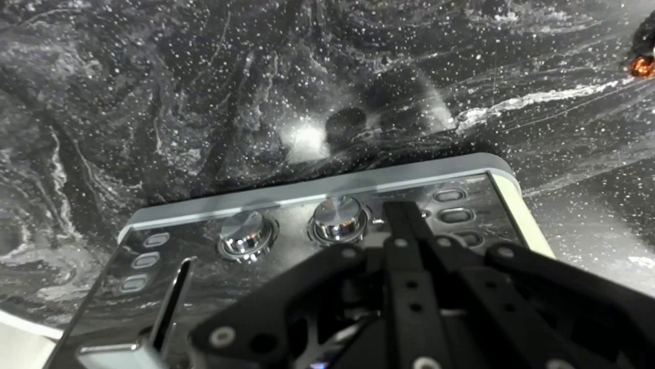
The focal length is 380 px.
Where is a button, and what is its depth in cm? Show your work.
Pixel: (146, 259)
Endpoints: (132, 263), (159, 257)
Apparent size = sqrt((159 - 132)**2 + (263 - 257)**2) = 28 px
Actual size ~ 1.8 cm
Depth = focal length * actual size / apparent size = 380 * 1.8 / 28 = 24.4 cm
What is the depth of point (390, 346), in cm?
7.9
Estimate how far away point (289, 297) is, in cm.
9.8
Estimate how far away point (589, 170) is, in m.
0.254
